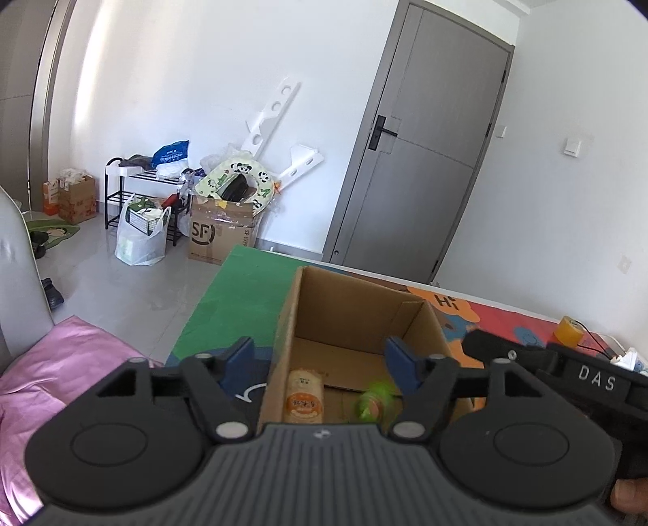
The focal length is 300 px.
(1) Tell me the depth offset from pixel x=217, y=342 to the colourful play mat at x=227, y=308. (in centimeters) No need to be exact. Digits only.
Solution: 6
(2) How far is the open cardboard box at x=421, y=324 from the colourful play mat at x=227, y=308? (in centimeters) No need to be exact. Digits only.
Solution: 25
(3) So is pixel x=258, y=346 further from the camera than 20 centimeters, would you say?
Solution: yep
